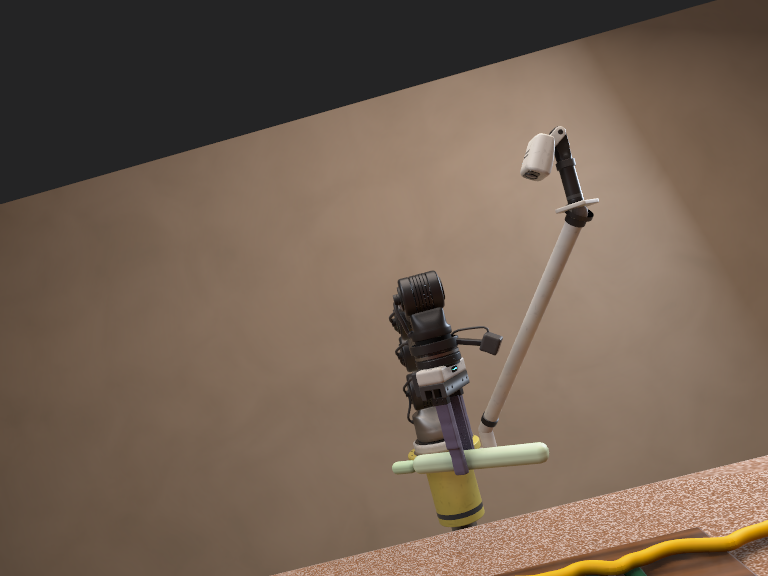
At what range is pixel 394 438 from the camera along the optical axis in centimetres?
277.9

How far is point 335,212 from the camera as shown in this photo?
281.4cm

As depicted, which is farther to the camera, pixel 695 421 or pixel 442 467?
pixel 695 421

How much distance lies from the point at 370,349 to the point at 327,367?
0.219 metres

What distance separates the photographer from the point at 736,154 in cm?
270.6

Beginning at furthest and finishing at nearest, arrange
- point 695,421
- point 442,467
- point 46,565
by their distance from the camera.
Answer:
1. point 46,565
2. point 695,421
3. point 442,467

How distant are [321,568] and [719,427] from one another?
219.2 cm

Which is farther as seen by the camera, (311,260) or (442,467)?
(311,260)

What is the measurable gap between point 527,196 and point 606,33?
32.63 inches

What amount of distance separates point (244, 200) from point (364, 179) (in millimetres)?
578

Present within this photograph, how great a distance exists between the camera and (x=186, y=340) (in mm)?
2847

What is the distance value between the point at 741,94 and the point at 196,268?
2.629 meters

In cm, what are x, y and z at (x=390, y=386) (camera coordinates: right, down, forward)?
(3.0, 45.7, 278.4)

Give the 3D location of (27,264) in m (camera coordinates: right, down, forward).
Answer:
(-1.726, -0.114, 2.902)

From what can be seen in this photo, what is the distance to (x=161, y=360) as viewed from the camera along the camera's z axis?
112.33 inches

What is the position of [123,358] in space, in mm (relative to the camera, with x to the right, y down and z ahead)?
(-1245, 337, 2865)

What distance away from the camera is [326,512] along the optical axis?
279.2cm

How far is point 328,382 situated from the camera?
280.2 centimetres

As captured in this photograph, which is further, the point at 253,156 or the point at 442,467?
the point at 253,156

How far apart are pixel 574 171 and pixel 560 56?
6.422 ft

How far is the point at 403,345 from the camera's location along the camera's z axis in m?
1.248

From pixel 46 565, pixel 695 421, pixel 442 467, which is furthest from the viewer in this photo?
pixel 46 565

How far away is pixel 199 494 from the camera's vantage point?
283.1cm
